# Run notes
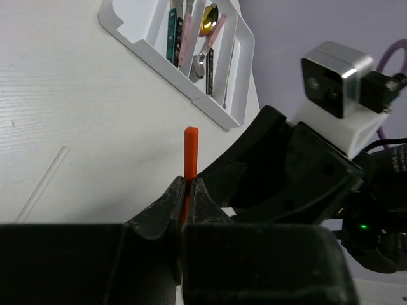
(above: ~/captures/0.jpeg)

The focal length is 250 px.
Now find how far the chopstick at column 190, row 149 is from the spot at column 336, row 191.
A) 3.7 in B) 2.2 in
A
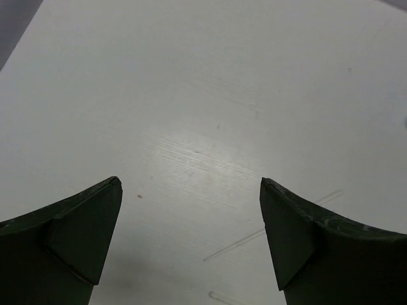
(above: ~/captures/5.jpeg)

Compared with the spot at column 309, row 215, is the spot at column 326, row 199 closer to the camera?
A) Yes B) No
B
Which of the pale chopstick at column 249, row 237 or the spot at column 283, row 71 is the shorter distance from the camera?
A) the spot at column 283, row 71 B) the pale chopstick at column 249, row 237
B
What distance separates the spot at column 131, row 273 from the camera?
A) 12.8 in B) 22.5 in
A
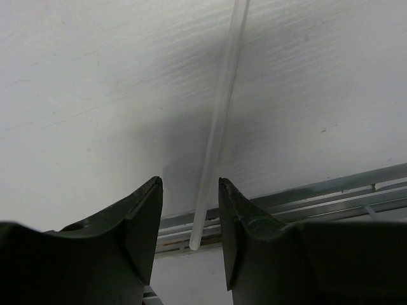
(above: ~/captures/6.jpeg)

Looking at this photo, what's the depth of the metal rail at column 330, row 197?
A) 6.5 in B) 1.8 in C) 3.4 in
A
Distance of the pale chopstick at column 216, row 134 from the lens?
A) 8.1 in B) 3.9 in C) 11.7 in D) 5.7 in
D
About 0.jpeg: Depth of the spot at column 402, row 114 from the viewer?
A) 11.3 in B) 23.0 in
B
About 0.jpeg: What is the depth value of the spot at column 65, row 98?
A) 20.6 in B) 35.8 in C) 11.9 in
C
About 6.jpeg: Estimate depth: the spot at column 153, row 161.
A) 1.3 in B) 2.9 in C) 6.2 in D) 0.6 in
C
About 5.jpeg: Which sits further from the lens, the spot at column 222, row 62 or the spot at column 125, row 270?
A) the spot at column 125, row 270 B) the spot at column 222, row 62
B
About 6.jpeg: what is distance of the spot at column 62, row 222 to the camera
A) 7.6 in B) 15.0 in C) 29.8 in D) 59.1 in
A
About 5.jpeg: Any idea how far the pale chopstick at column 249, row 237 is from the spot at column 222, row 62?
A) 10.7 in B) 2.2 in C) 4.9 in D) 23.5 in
A
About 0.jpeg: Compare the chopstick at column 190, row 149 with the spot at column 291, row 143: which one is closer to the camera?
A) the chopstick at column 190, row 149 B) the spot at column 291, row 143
A
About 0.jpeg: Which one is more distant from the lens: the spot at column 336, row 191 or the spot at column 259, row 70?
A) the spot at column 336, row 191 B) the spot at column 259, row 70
B
